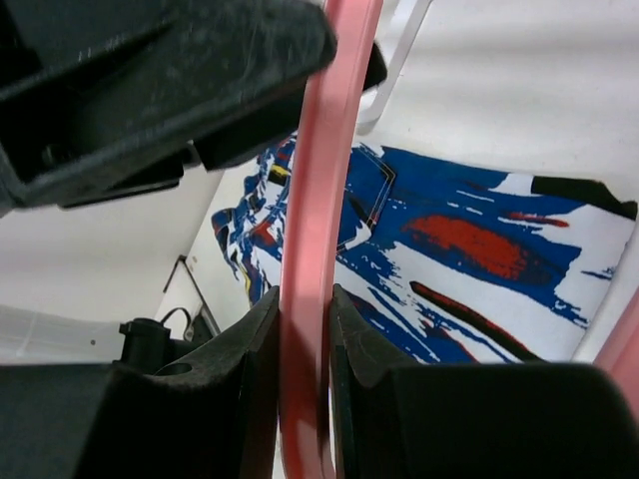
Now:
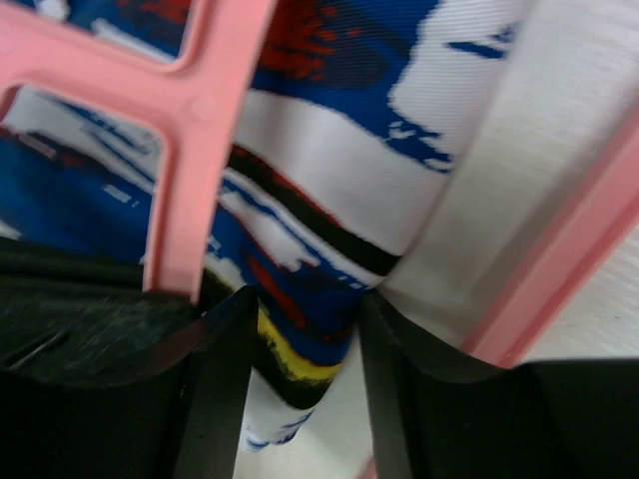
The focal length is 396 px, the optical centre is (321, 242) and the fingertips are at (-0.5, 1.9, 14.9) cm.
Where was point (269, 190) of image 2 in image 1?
[481, 329]
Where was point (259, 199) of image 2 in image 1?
[474, 333]
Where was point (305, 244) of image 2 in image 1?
[503, 359]
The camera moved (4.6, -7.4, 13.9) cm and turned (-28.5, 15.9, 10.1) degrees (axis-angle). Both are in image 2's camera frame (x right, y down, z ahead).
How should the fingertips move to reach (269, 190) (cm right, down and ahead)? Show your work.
In image 1: (481, 329)
Lens distortion: small
Without the rotation = (481, 329) rotated by (28.5, -15.9, -10.1) degrees = (359, 109)
Parallax in x = 359 - 269 = 90 px
Pixels from centre = 359 - 321 = 38 px
Depth = (focal length * move right - pixels from centre * move ahead) / parallax = (396 * 4.6 - 38 * 13.9) / 90 = (1821.6 - 528.2) / 90 = 1293.4 / 90 = 14.4 cm
Right of the camera = (x - centre x) * depth / focal length = (269 - 321) * 14.4 / 396 = -1.9 cm
Down from the camera = (y - centre y) * depth / focal length = (190 - 242) * 14.4 / 396 = -1.9 cm
Offset = (right, down, depth) - fingertips = (-1.9, -1.9, 14.4) - (-0.5, 1.9, 14.9) = (-1.4, -3.8, -0.5) cm
Between the fingers? no
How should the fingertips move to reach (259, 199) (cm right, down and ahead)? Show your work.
In image 1: (474, 333)
Lens distortion: small
Without the rotation = (474, 333) rotated by (28.5, -15.9, -10.1) degrees = (353, 114)
Parallax in x = 353 - 259 = 94 px
Pixels from centre = 353 - 321 = 32 px
Depth = (focal length * move right - pixels from centre * move ahead) / parallax = (396 * 4.6 - 32 * 13.9) / 94 = (1821.6 - 444.8) / 94 = 1376.8 / 94 = 14.6 cm
Right of the camera = (x - centre x) * depth / focal length = (259 - 321) * 14.6 / 396 = -2.3 cm
Down from the camera = (y - centre y) * depth / focal length = (199 - 242) * 14.6 / 396 = -1.6 cm
Offset = (right, down, depth) - fingertips = (-2.3, -1.6, 14.6) - (-0.5, 1.9, 14.9) = (-1.8, -3.5, -0.3) cm
Between the fingers? no
